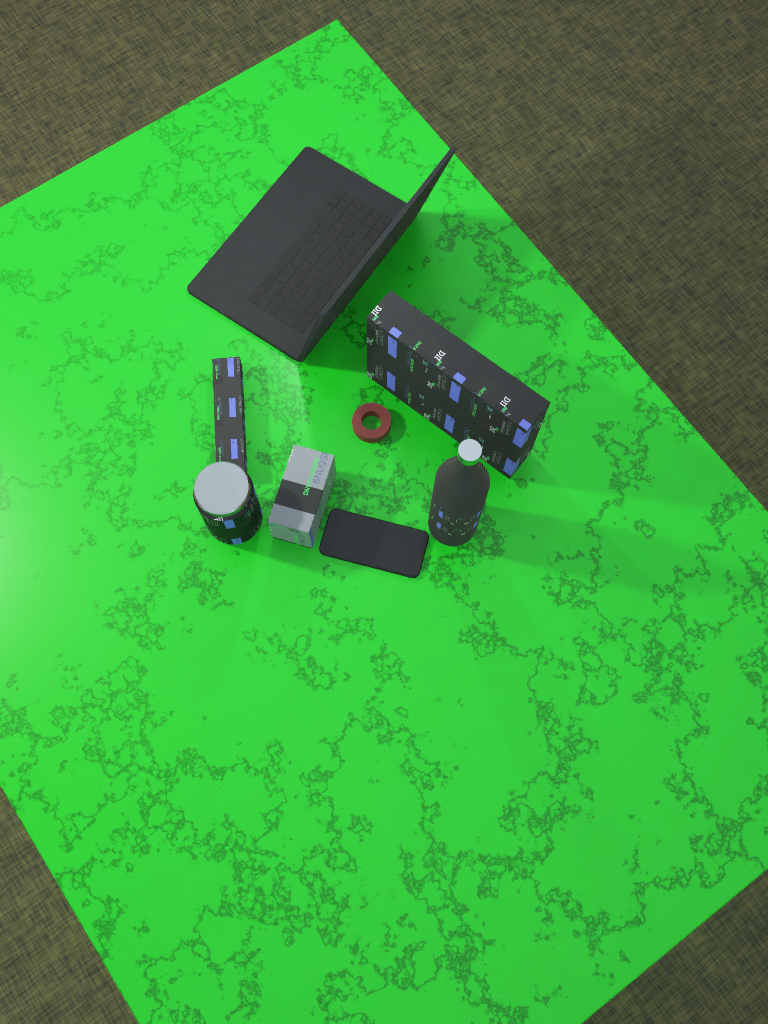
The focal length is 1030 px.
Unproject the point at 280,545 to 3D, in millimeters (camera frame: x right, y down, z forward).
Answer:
(-158, 51, 1569)

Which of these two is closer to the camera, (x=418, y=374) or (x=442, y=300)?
(x=418, y=374)

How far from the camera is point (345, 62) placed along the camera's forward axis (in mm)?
1856

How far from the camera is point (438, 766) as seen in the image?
1468 millimetres

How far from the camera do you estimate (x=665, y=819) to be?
1.448 metres

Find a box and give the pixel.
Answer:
(229, 411)

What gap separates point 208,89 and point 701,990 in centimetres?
252.1

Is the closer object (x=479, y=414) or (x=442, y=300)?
(x=479, y=414)

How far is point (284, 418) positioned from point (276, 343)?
0.128 m

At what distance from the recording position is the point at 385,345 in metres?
1.512

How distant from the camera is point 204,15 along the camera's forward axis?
9.491ft

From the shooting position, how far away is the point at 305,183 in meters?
1.760

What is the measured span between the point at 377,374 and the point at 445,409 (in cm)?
14.0

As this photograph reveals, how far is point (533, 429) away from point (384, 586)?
1.063 feet

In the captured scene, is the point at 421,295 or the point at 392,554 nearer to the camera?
the point at 392,554

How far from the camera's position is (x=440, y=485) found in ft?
4.567

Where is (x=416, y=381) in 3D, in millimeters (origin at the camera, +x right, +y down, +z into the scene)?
(49, -196, 1542)

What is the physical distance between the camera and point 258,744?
1.475 metres
